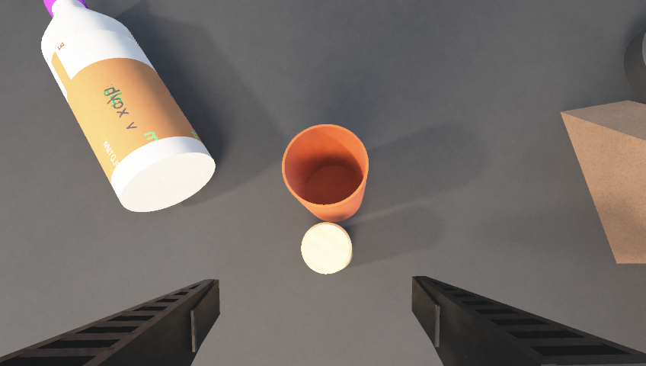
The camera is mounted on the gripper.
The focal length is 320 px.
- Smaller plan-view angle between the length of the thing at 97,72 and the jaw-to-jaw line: 55 degrees
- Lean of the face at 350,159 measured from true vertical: 1 degree
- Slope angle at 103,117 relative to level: 7 degrees
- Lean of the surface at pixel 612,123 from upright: 40 degrees
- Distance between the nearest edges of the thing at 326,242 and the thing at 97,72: 9.6 cm
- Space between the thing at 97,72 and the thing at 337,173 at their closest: 6.7 cm
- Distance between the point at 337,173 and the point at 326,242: 8.0 cm
